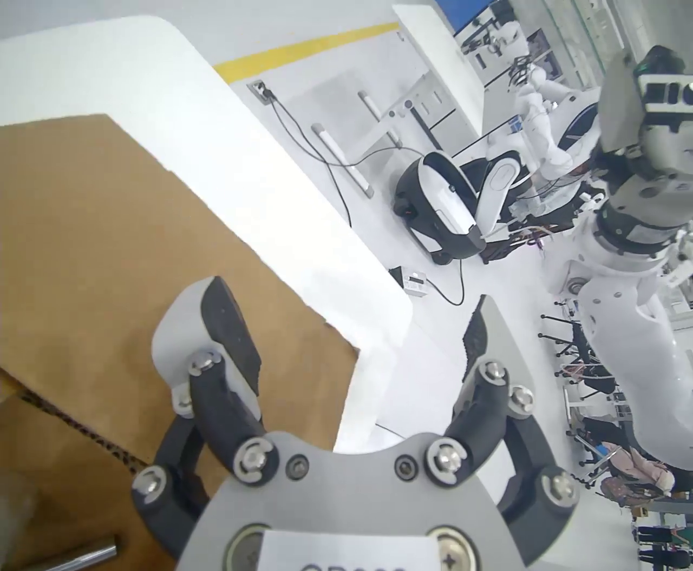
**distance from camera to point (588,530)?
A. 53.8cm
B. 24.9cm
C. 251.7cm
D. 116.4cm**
C.

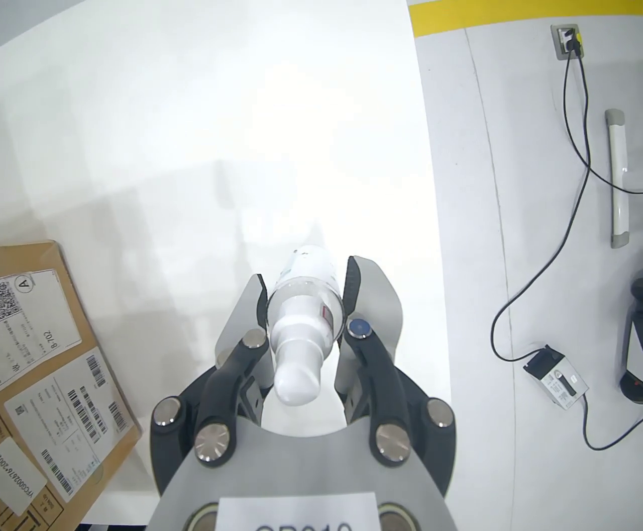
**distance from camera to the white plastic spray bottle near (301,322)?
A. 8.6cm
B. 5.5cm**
A.

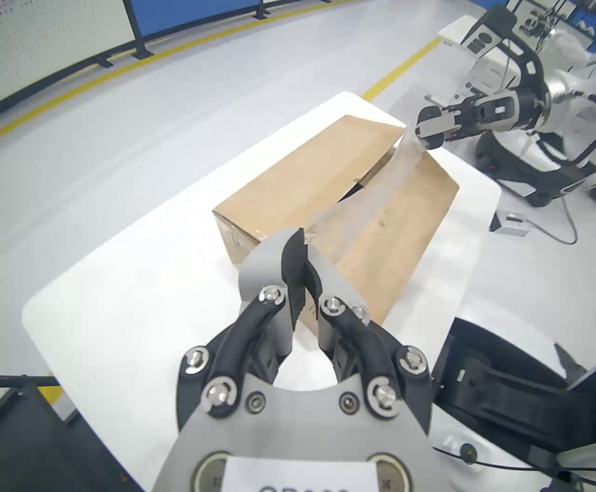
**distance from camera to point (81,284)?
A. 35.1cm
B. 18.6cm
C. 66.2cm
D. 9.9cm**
A.

